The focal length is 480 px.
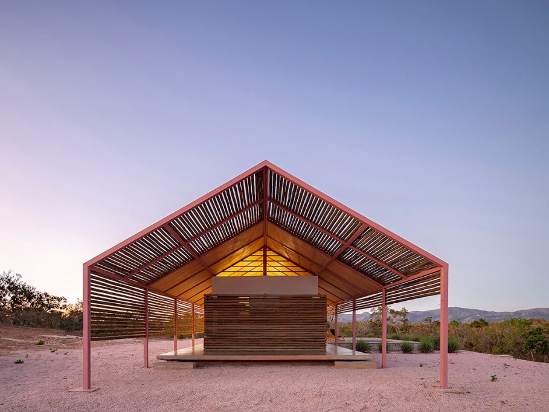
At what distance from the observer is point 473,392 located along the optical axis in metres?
9.08

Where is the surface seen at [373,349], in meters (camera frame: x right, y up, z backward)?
(3.89, -5.65, -19.04)

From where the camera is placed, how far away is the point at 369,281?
482 inches

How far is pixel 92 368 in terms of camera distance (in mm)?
13230

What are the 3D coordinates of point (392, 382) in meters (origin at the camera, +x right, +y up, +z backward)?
(2.46, -3.67, -10.09)

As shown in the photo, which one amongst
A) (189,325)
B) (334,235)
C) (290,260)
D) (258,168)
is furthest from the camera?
(189,325)

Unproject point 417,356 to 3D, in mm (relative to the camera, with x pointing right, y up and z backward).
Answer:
(4938, -5204, -16733)

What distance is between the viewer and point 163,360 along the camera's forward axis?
1313 centimetres

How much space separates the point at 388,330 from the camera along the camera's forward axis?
31.3 meters

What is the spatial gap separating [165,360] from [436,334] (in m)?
16.3

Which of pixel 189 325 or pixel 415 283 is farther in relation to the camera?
pixel 189 325

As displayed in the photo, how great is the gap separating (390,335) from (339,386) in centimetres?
1699

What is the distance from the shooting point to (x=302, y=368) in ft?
41.1

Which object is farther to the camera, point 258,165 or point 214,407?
point 258,165

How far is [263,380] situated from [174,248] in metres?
3.51

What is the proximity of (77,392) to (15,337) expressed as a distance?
1630 cm

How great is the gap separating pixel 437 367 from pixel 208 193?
8361mm

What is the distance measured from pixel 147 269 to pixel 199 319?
1153 cm

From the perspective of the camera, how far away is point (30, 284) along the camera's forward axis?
32173 millimetres

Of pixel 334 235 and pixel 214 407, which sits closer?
pixel 214 407

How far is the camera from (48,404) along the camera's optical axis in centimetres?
786

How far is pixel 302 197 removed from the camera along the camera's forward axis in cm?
1009

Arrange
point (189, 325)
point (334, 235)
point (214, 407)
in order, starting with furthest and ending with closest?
point (189, 325) → point (334, 235) → point (214, 407)
